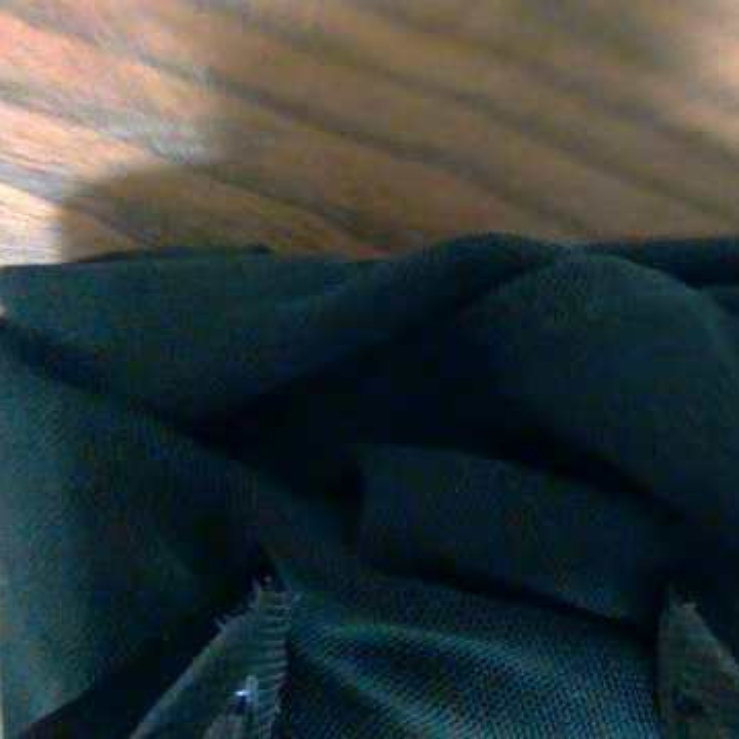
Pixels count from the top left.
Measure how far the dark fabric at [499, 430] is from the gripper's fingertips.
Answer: 30mm
